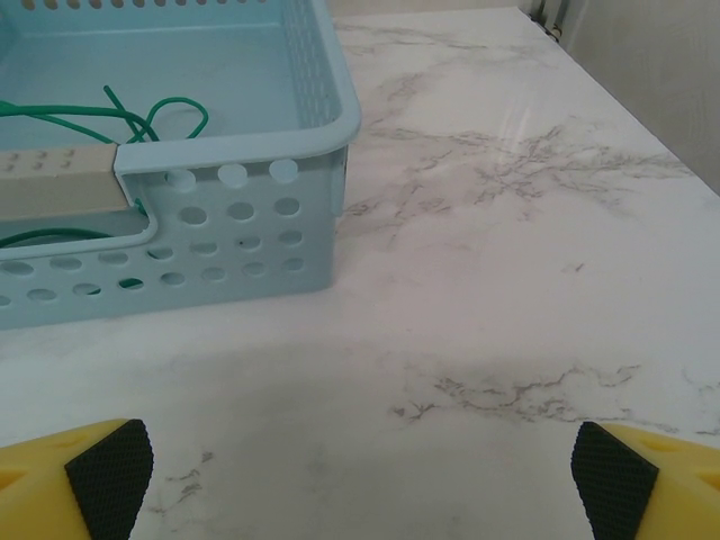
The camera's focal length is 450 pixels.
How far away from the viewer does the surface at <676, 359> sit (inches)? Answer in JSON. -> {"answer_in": 6.8}
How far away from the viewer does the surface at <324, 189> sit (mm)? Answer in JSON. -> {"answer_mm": 136}
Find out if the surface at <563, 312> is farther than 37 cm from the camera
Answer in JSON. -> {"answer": false}
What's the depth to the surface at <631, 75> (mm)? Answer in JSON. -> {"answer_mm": 357}
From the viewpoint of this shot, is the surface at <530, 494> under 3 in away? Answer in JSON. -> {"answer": false}
